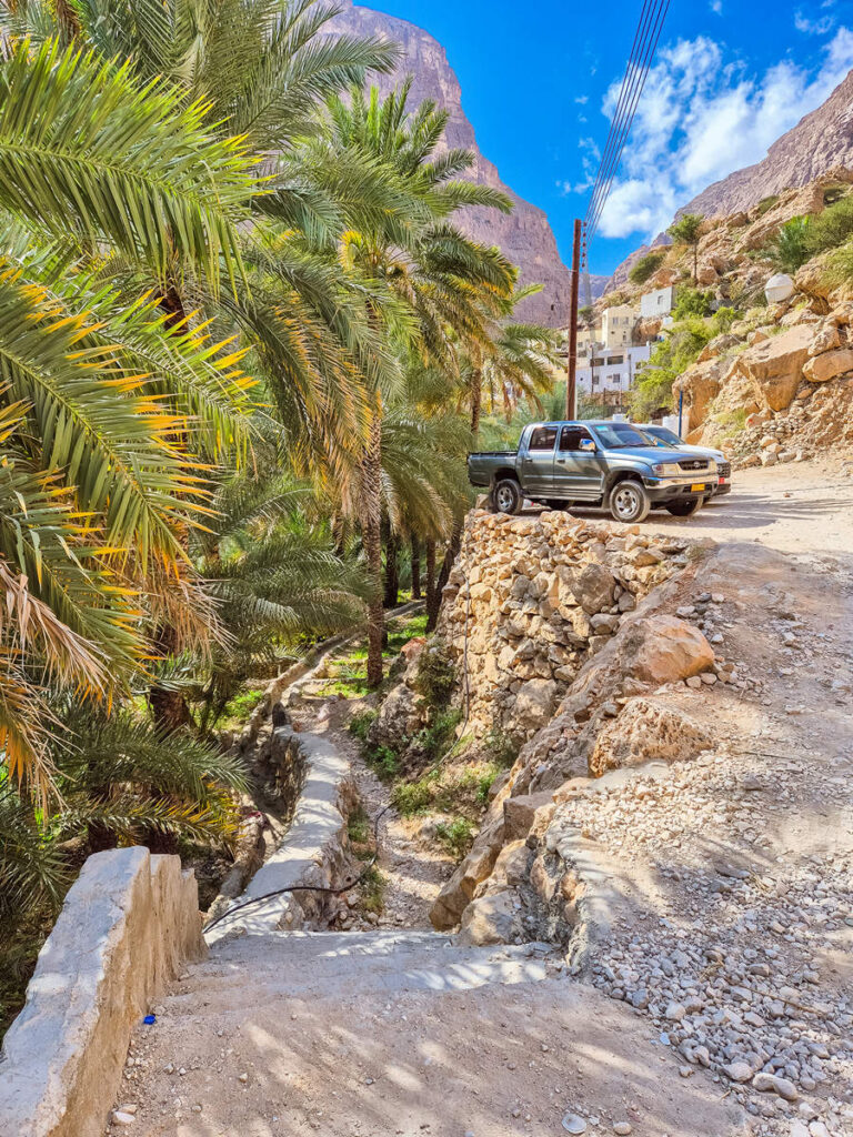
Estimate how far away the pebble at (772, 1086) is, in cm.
277.3
